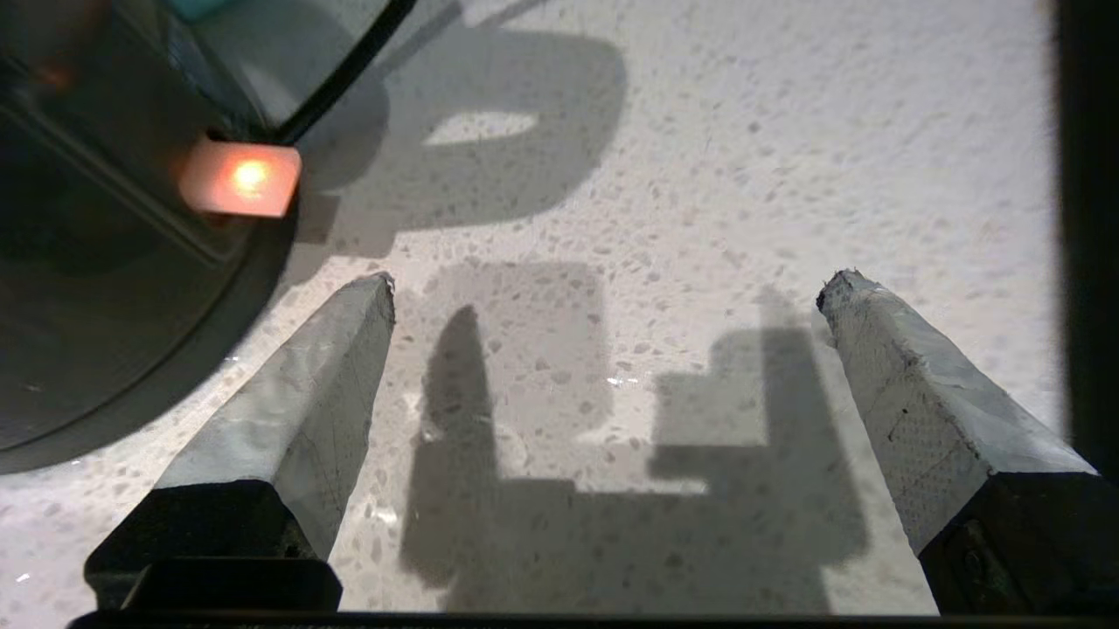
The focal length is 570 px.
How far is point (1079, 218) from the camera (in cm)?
15.8
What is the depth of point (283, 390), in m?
0.090
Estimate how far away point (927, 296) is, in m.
0.154
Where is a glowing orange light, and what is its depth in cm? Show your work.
Pixel: (240, 180)
Endpoints: (182, 172), (295, 184)
Span in the image = sqrt((295 - 182)**2 + (184 - 172)**2) = 114 px
Actual span ~ 2.6 cm
Depth = focal length * actual span / span in the image = 570 * 2.6 / 114 = 13.0 cm
